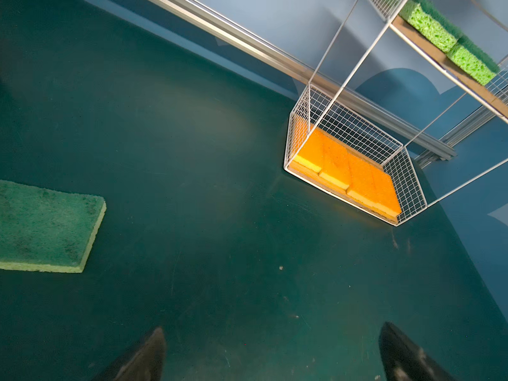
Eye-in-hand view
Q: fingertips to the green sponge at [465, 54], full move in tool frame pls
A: 22.3 centimeters right, 11.8 centimeters up, 22.9 centimeters forward
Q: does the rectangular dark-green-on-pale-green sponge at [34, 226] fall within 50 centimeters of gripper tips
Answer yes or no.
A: Yes
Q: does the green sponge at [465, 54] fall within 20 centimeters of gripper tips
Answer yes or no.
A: No
